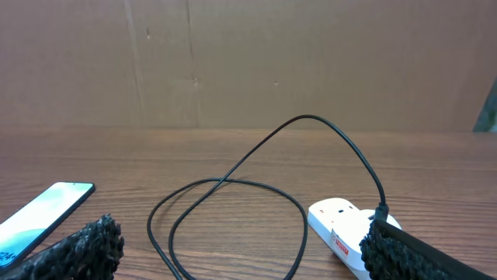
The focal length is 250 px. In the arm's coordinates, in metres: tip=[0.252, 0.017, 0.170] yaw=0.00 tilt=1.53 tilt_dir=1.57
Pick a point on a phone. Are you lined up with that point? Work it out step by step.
Phone: pixel (29, 225)
Spot straight below the gripper: below the picture
Error right in the picture ≈ -0.298 m
Error up in the picture ≈ 0.179 m
Picture right, in the arm's axes = (cos(yaw), sin(yaw)) = (cos(0.00), sin(0.00)) = (1.000, 0.000)
Picture up, in the arm's axes = (-sin(yaw), cos(yaw)) = (0.000, 1.000)
Move = error right × picture right + error up × picture up = -0.298 × (1.000, 0.000) + 0.179 × (0.000, 1.000) = (-0.298, 0.179) m
New position = tip + move = (0.252, 0.017) + (-0.298, 0.179) = (-0.046, 0.196) m
Length of the move = √((-0.298)² + 0.179²) = 0.348 m
Lined up (within 0.02 m)? 0.348 ≥ 0.02, so no
